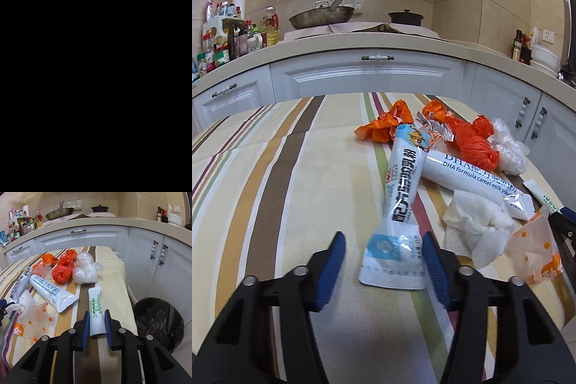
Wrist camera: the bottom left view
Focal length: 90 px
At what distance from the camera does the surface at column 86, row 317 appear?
98 mm
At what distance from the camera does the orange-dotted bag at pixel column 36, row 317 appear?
96 mm
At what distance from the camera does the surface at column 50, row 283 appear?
159 mm
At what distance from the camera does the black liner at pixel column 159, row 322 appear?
348 mm
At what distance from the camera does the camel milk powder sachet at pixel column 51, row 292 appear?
147 mm
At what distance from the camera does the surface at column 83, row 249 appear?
403 mm
